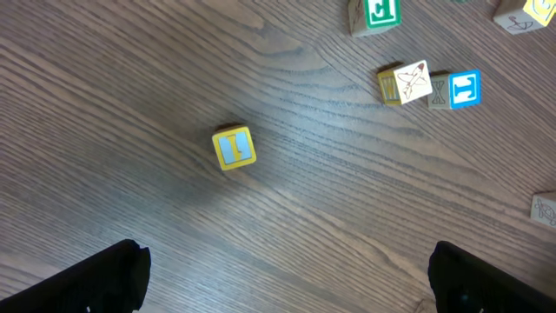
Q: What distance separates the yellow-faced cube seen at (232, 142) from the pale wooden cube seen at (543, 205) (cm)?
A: 34.0 centimeters.
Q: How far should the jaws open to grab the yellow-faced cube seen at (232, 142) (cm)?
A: 2.9 centimeters.
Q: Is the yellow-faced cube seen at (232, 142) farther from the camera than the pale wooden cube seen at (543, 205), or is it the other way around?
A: The pale wooden cube.
